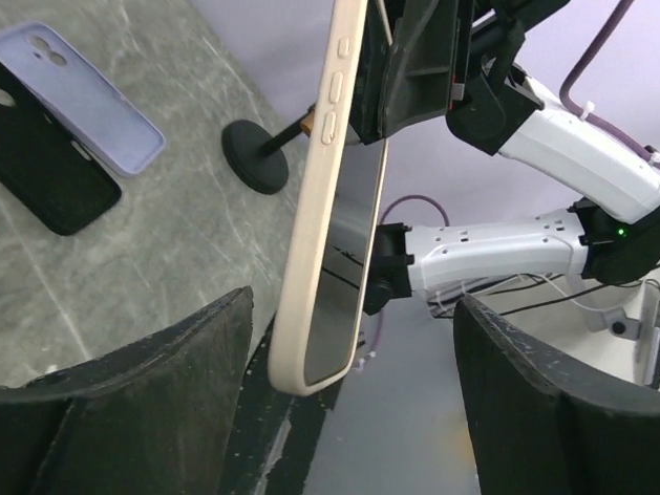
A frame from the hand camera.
the black case seen at (x=15, y=137) lateral offset from jaws: left by 28.0 centimetres
sideways move to the cream phone case seen at (x=290, y=335): left by 2.3 centimetres
end effector approach distance the lavender case seen at (x=121, y=137): 27.9 centimetres
the lavender case seen at (x=121, y=137) horizontal offset from tool tip: left by 24.3 centimetres
forward TCP travel left to the black case seen at (x=15, y=137): 20.9 centimetres
